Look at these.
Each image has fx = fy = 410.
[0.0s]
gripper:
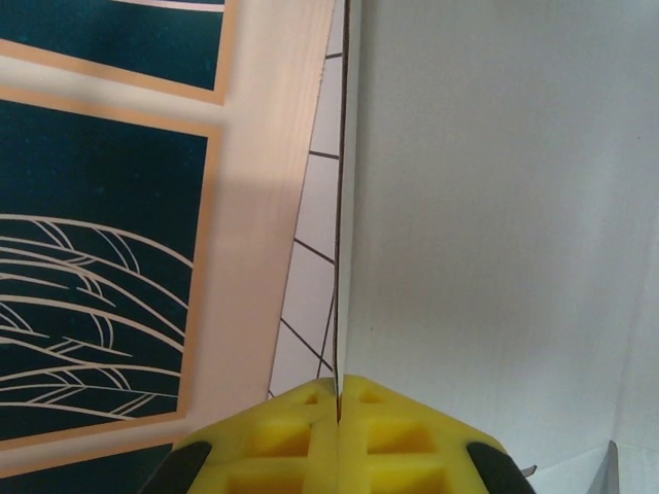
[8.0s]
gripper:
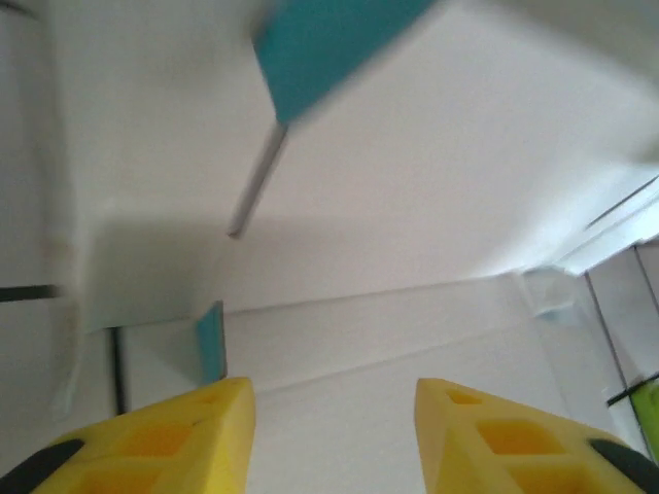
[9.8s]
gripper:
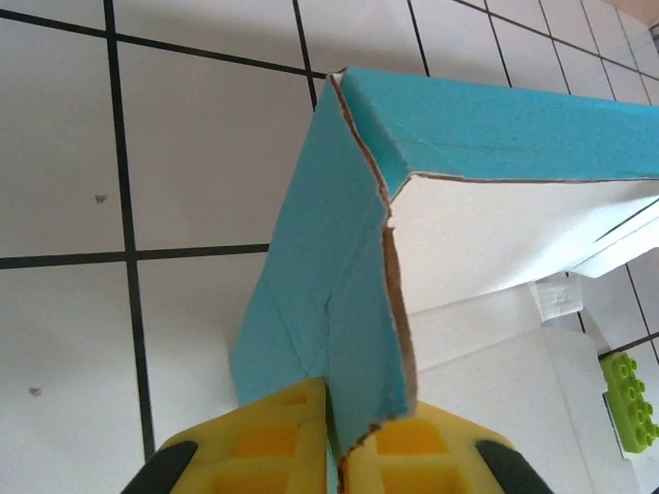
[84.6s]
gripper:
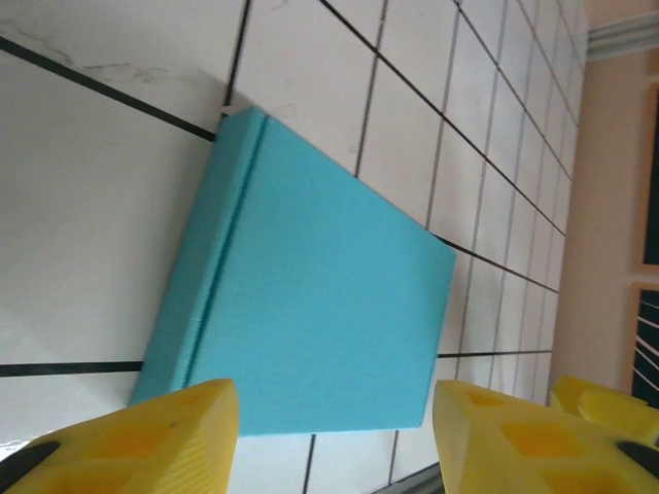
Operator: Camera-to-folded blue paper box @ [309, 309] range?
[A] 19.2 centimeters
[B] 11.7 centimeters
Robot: [A] 19.2 centimeters
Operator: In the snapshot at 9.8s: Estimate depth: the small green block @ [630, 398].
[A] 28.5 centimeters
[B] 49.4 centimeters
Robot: [A] 28.5 centimeters
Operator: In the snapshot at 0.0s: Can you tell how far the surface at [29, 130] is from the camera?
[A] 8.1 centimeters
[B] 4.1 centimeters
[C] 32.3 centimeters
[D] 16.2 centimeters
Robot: [C] 32.3 centimeters
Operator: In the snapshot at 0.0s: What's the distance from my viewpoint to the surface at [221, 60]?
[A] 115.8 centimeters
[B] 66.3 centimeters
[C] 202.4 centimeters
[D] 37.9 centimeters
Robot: [D] 37.9 centimeters
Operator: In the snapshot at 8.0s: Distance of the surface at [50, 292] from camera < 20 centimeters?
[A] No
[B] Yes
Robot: [B] Yes
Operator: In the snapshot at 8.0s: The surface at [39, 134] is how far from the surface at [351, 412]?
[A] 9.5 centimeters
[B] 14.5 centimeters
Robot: [B] 14.5 centimeters
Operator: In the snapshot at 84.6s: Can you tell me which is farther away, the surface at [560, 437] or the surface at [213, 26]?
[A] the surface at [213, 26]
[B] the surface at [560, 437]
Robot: [A] the surface at [213, 26]
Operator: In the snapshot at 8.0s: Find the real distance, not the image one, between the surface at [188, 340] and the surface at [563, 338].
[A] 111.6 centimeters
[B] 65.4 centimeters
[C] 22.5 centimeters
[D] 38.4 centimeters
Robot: [C] 22.5 centimeters
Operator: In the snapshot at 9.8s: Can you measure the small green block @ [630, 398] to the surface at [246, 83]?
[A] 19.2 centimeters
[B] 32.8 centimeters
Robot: [B] 32.8 centimeters
